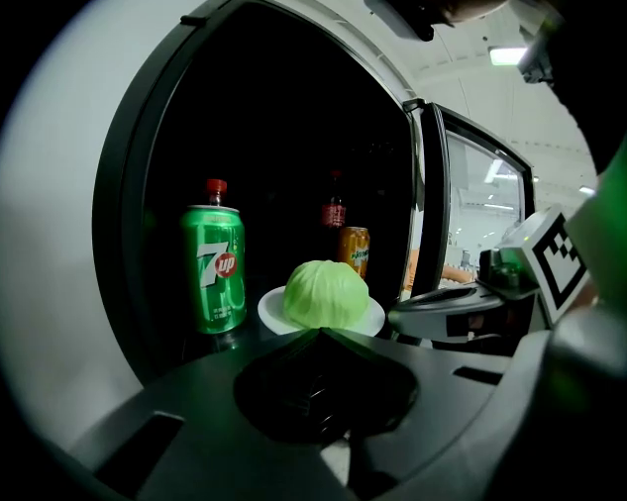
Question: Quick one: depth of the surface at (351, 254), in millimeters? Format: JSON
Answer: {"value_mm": 256}

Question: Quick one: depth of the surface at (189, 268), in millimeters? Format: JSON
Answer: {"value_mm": 97}

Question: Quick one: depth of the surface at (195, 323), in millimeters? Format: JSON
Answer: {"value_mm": 104}

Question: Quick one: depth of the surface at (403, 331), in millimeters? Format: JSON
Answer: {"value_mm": 131}

